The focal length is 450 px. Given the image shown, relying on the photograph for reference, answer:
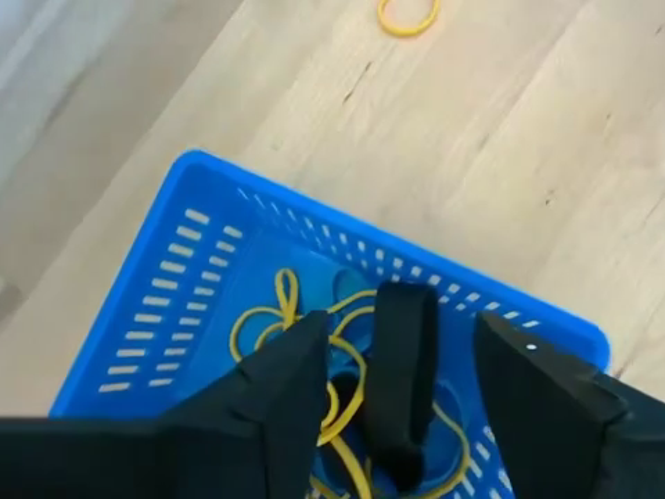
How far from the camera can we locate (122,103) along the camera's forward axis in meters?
0.232

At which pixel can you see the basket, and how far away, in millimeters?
(176, 293), 180 millimeters

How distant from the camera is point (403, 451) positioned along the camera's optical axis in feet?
0.494

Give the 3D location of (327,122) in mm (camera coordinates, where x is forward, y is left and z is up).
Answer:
(212, 2, 60)

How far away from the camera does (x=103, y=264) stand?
22.2 centimetres

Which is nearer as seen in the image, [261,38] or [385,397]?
[385,397]

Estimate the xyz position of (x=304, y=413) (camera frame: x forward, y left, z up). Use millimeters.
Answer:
(77, 5, -28)

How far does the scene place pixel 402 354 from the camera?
0.508ft

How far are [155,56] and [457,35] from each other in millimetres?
150

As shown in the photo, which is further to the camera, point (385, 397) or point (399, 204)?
point (399, 204)

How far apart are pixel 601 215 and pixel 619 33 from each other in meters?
0.084

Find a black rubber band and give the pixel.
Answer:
[399, 374]

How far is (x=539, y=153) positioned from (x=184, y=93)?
6.74 inches

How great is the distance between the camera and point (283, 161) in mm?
213

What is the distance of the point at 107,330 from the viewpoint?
0.513ft

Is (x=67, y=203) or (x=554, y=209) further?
(x=67, y=203)

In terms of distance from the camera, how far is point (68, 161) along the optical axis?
23.2 cm

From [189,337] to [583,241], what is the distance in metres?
0.175

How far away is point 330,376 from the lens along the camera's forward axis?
0.572 feet
